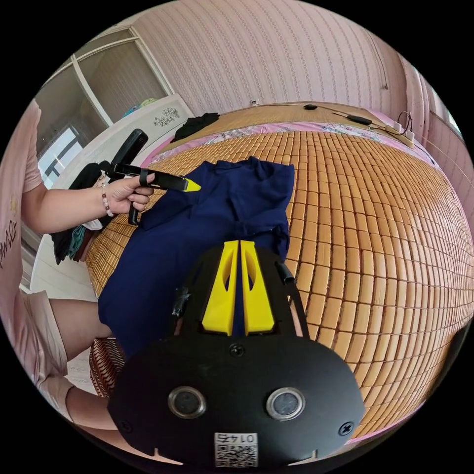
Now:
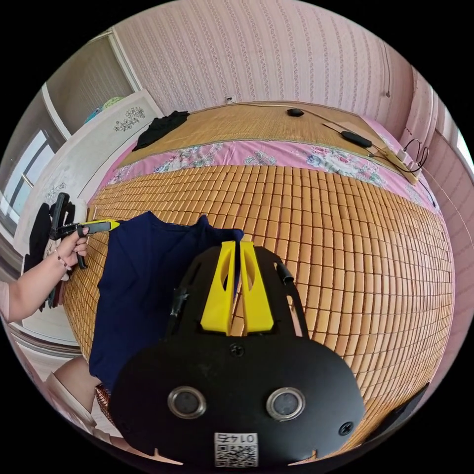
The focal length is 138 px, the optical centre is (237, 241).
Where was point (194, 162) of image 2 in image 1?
[236, 135]
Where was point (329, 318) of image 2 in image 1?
[359, 191]
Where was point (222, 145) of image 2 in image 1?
[256, 126]
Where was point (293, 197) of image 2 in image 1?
[314, 142]
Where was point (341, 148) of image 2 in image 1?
[347, 124]
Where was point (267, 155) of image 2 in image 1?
[293, 127]
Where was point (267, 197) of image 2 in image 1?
[296, 142]
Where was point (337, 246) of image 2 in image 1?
[350, 160]
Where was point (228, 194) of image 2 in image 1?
[268, 143]
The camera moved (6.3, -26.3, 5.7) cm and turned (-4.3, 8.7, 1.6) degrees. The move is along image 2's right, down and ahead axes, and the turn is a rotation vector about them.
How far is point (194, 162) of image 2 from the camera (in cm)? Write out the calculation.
In image 1: (236, 135)
Lens distortion: too large to triangulate
Estimated depth ≈ 47.0 cm
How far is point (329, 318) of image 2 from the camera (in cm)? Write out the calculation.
In image 1: (359, 191)
Lens distortion: too large to triangulate
Estimated depth ≈ 18.7 cm
